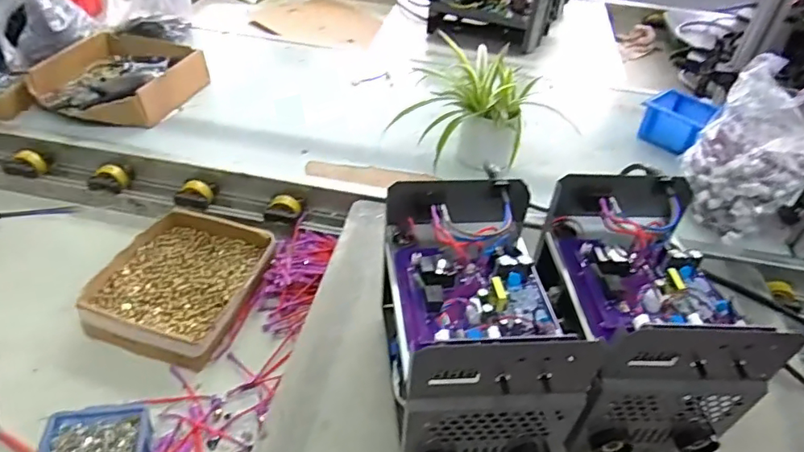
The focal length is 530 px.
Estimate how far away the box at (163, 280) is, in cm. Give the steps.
Opposite edges: (210, 215), (140, 355)
True size ~ 21.8 cm
Apparent size = sqrt((210 - 140)**2 + (355 - 215)**2) = 157 px
Distance = focal length * true size / apparent size = 530 * 21.8 / 157 = 73.6 cm
